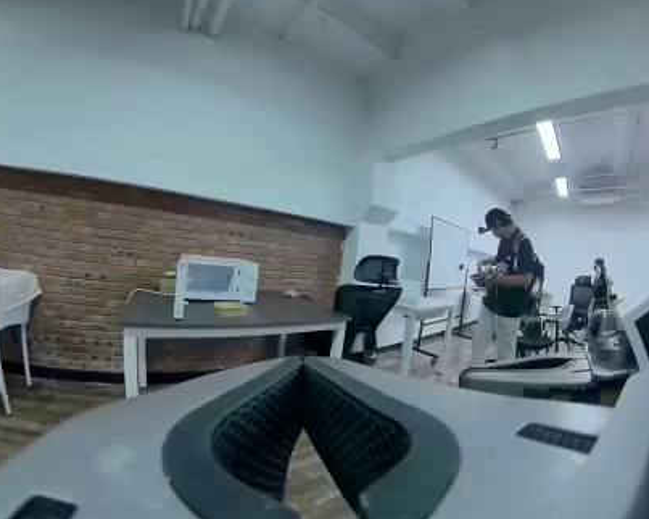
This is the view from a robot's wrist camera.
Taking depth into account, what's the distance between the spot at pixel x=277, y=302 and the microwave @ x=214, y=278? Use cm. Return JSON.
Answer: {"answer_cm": 43.8}
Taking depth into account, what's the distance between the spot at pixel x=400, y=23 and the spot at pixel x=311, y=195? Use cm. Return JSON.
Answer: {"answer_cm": 191.9}
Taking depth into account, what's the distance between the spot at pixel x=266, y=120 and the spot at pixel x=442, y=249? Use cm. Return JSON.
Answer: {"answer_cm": 249.8}
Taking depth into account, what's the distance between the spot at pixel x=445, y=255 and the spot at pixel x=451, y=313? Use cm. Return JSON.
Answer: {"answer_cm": 95.0}
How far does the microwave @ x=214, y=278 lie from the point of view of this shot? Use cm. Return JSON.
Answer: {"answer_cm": 138.6}
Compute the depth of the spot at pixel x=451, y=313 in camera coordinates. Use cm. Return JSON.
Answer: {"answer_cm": 231.4}
